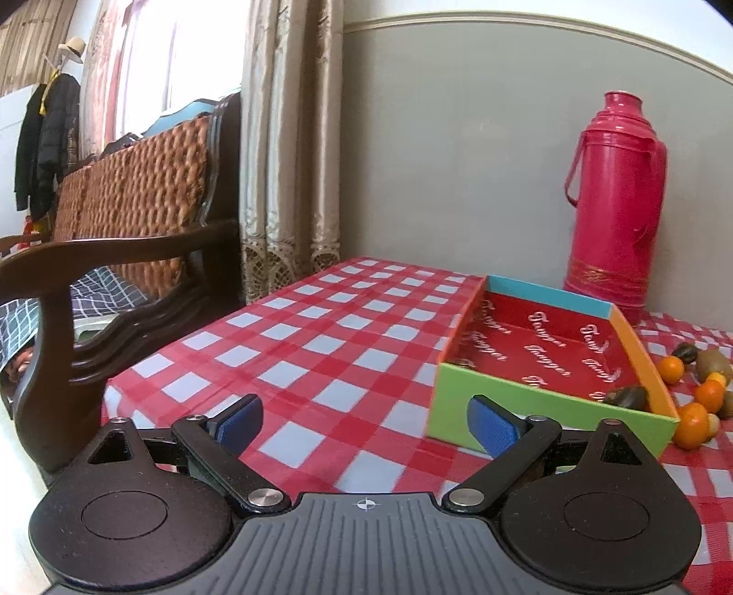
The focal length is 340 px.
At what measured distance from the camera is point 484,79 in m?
0.51

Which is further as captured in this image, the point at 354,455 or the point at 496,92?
the point at 496,92

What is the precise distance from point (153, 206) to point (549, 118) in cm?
94.5

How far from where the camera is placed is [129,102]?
3.766ft

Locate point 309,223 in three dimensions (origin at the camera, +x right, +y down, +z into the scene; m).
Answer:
(-0.118, -0.191, 0.679)

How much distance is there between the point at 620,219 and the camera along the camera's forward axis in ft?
1.20

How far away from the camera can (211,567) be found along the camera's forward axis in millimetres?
39

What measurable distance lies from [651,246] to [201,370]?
23.19 inches

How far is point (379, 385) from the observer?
0.28 m

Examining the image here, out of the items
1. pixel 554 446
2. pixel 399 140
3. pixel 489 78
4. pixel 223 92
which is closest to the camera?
pixel 554 446

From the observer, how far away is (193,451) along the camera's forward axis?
74 mm

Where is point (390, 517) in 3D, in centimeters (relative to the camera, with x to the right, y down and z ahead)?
(0.4, 3.7, 5.6)

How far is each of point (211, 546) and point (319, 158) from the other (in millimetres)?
681

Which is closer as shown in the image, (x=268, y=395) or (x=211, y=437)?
(x=211, y=437)

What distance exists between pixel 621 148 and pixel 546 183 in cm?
19.6

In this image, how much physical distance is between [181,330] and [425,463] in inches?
24.87

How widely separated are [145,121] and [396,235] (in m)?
1.33

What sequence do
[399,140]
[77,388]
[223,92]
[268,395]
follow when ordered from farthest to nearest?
1. [223,92]
2. [399,140]
3. [77,388]
4. [268,395]

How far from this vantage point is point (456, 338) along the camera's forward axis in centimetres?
24.5

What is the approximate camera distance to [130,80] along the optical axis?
1106 millimetres

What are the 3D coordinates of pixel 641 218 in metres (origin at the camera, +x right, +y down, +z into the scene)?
(0.379, -0.135, 0.344)

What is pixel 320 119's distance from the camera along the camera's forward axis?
59.2 centimetres
